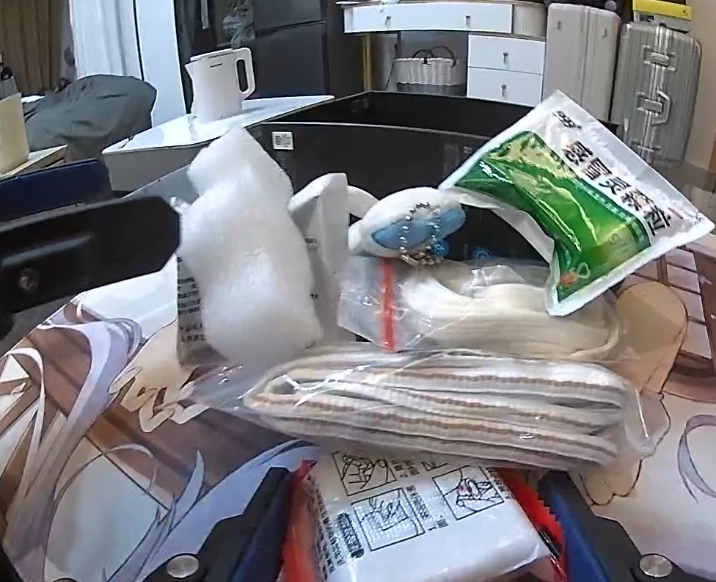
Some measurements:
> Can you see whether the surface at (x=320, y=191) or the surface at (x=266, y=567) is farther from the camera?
The surface at (x=320, y=191).
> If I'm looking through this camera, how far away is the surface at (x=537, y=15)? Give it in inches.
Roughly 62.2 inches.
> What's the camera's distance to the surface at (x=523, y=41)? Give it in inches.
Roughly 65.1 inches.
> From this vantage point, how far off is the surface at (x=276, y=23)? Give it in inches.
Roughly 86.0 inches.
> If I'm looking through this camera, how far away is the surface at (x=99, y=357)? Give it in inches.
Roughly 7.5 inches.
